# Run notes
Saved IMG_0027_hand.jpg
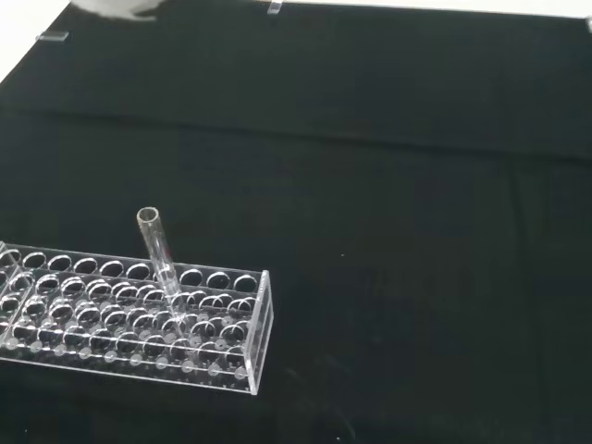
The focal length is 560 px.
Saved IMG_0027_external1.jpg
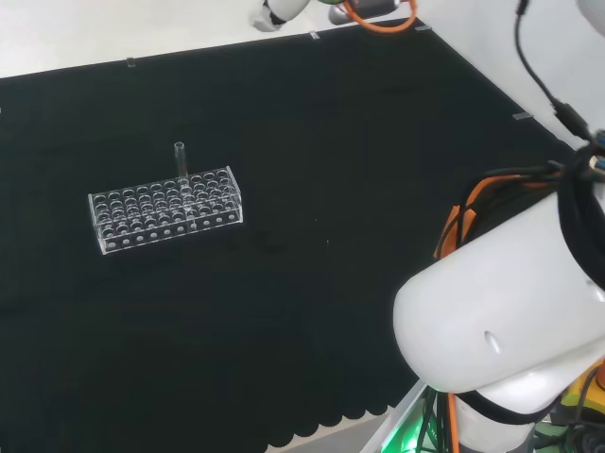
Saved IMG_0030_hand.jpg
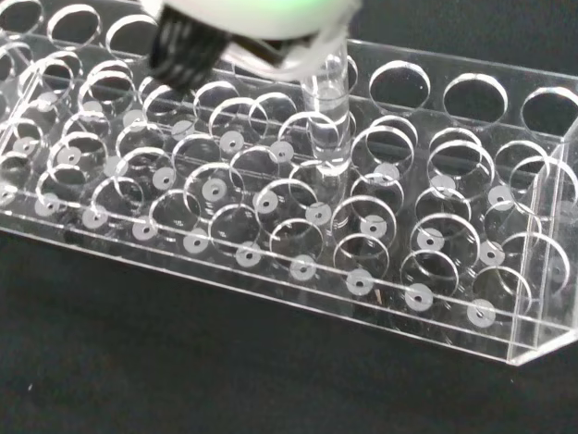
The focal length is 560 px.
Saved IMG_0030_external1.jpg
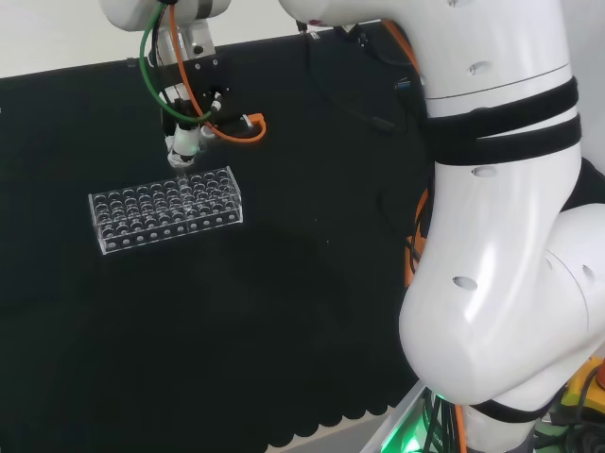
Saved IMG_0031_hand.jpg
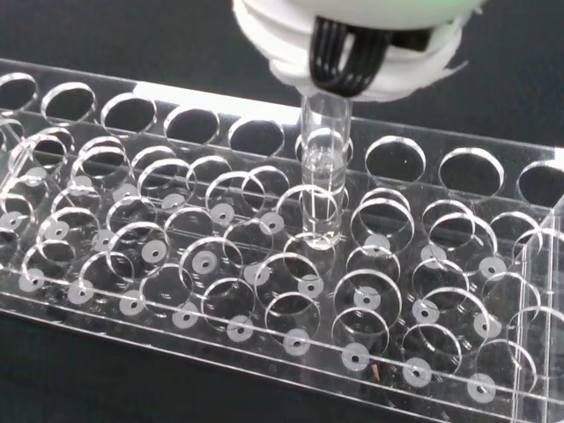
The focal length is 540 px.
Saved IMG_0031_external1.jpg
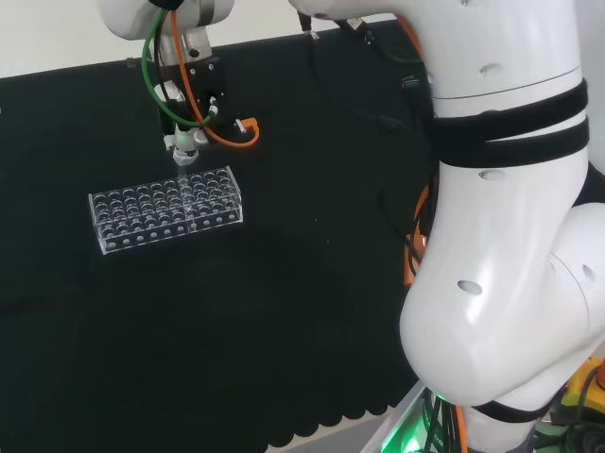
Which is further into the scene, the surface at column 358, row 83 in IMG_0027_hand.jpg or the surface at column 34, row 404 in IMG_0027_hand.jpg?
The surface at column 358, row 83 in IMG_0027_hand.jpg.

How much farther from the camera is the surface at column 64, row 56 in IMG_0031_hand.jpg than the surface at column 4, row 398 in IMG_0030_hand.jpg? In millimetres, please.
77 millimeters.

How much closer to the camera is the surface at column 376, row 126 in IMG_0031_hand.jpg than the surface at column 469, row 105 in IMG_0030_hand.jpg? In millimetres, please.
75 millimeters.

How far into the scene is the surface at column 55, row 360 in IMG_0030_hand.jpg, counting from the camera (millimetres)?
231 millimeters.

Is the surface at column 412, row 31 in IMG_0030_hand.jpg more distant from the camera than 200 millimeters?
Yes.

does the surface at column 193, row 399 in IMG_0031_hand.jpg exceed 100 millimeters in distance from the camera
Yes.

